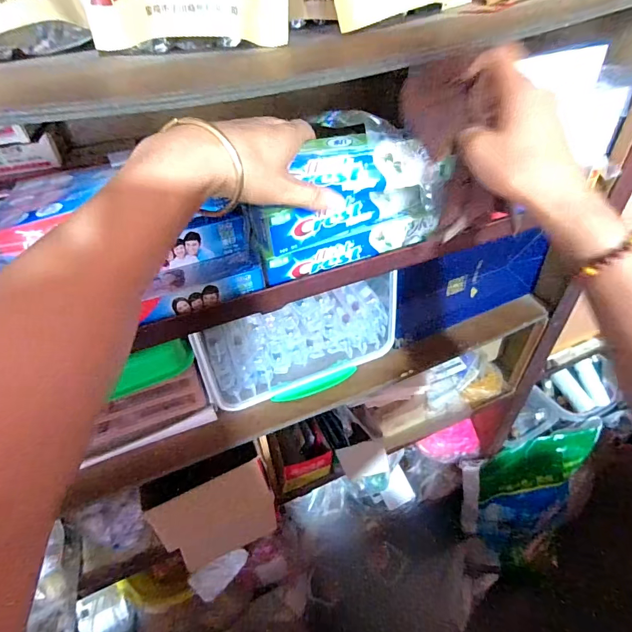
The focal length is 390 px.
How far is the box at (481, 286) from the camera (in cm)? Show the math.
Opposite edges: (396, 311), (546, 255)
Real span ≈ 23.8 cm
Span in the image = √((546 - 396)² + (311 - 255)²) = 160 px
Depth = focal length · real span / span in the image = 390 · 23.8 / 160 = 58.0 cm
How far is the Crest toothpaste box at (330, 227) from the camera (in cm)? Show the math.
Opposite edges: (254, 235), (432, 201)
Real span ≈ 16.9 cm
Span in the image = √((432 - 254)² + (235 - 201)²) = 181 px
Depth = focal length · real span / span in the image = 390 · 16.9 / 181 = 36.4 cm
